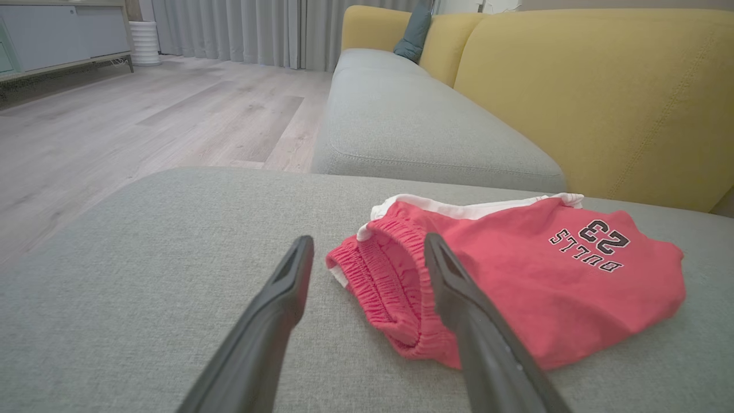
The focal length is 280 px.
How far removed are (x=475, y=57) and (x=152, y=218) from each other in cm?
137.5

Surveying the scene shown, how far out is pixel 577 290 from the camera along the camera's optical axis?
207mm

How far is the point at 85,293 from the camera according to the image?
0.627 ft

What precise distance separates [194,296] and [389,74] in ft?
4.108

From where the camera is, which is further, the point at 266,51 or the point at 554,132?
the point at 266,51

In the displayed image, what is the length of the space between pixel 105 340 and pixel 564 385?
284 millimetres

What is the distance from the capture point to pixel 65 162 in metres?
1.013

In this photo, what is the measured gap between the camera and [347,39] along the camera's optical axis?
243.2cm

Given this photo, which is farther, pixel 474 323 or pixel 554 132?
pixel 554 132

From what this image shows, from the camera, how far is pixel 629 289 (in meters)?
0.202

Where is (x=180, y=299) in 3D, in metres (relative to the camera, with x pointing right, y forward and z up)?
(-0.130, 0.192, -0.057)

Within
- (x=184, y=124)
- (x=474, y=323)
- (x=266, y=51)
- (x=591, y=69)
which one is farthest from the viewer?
(x=266, y=51)

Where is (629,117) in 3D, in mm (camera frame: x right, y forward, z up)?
(512, 523, 197)

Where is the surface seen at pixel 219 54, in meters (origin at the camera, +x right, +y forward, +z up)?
(-1.704, 3.186, 1.903)

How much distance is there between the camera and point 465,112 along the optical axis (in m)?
0.797

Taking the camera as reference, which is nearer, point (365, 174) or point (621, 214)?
point (621, 214)

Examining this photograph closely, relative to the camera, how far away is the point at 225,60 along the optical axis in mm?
3210

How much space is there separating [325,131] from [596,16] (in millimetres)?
717

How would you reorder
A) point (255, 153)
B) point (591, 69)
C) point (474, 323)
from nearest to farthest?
point (474, 323), point (591, 69), point (255, 153)

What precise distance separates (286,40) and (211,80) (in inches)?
49.03

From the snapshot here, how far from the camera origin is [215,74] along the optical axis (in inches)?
100.29

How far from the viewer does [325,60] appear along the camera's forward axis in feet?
10.806

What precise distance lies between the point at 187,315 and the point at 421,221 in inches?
6.68
